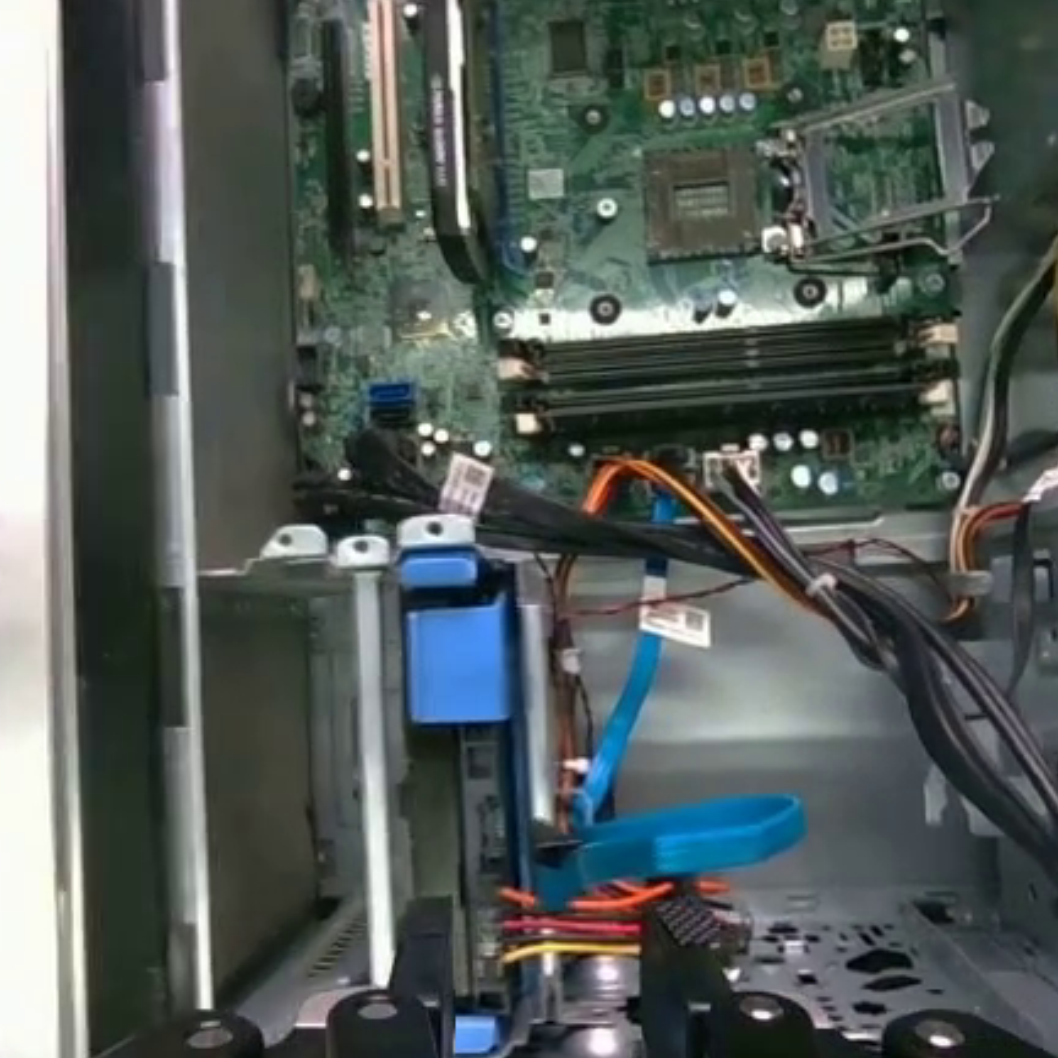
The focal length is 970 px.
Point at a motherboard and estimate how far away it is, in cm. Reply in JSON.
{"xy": [650, 214], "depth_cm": 36.8}
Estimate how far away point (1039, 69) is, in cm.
29.1
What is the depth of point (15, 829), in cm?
40.8
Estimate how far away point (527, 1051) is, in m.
0.23
